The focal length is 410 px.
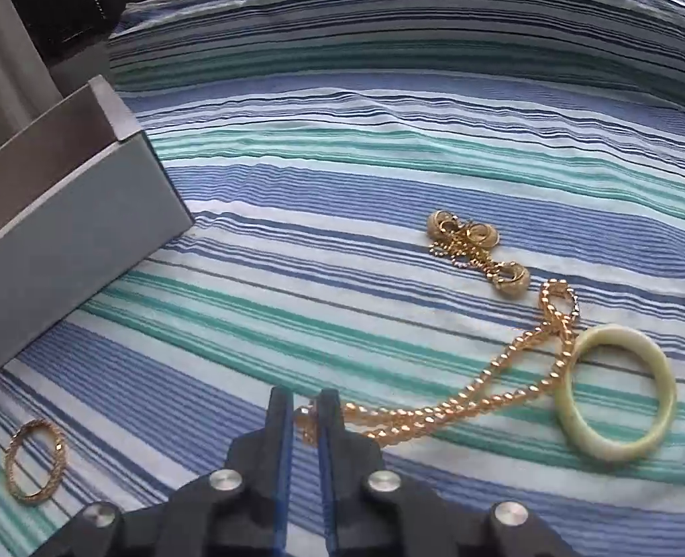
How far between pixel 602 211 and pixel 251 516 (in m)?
0.307

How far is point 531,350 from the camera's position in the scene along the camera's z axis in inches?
8.47

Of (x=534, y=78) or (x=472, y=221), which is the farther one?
(x=534, y=78)

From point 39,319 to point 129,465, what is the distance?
0.172 meters

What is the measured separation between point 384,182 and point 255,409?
20.0 centimetres

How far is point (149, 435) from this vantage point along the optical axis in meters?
0.223

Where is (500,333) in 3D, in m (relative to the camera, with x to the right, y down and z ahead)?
(0.092, 0.031, 0.226)

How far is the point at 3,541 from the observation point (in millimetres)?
175

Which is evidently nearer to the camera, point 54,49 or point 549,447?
point 549,447

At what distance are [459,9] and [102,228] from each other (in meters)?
0.441

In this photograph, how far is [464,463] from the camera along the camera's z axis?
0.185 metres

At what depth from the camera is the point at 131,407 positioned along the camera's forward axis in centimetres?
23.8

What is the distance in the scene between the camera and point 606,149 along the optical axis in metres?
0.304

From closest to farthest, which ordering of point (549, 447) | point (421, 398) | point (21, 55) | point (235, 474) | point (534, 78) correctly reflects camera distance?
point (235, 474) → point (549, 447) → point (421, 398) → point (534, 78) → point (21, 55)

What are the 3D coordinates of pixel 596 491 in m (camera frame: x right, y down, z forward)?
(0.130, 0.104, 0.157)

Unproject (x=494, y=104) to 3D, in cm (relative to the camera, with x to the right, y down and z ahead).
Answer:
(15.8, -17.6, 37.4)

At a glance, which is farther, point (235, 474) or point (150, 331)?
point (150, 331)

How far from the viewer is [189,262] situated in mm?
311

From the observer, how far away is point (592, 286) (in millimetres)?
230

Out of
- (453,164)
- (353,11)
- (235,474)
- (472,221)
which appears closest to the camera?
(235,474)

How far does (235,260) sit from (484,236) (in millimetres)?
180

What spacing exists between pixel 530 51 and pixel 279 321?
1.347ft

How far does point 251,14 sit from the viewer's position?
0.477 meters
